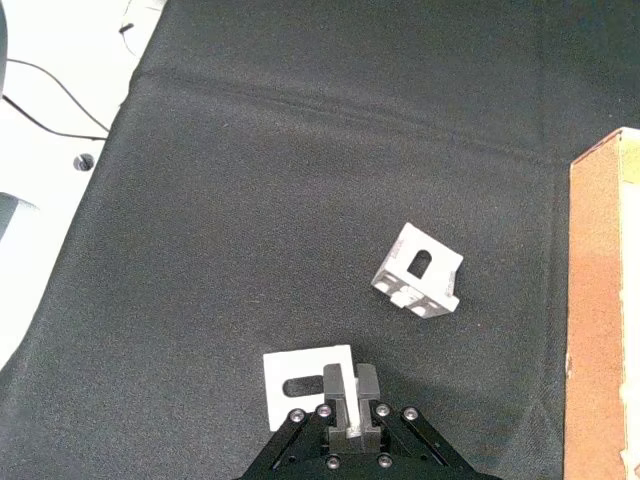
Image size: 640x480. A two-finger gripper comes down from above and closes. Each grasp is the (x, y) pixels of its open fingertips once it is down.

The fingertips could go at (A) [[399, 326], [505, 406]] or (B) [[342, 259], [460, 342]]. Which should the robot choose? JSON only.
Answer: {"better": "B", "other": "slips"}

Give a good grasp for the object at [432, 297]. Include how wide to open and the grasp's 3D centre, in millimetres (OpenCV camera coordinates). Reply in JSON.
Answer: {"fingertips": [[387, 321], [417, 271]], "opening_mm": 30, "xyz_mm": [42, 28, 199]}

